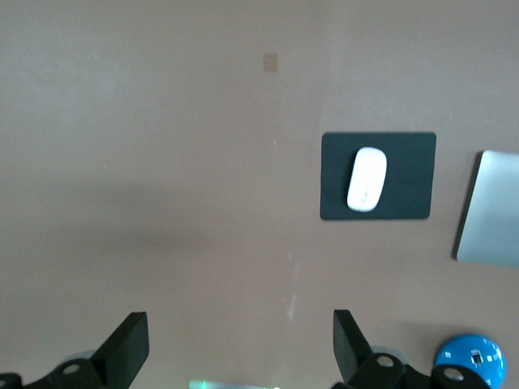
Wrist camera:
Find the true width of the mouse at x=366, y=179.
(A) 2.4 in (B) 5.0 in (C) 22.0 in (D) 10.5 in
(A)
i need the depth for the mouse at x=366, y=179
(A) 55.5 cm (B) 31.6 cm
(A)
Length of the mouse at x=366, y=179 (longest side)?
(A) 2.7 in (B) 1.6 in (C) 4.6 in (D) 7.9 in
(C)
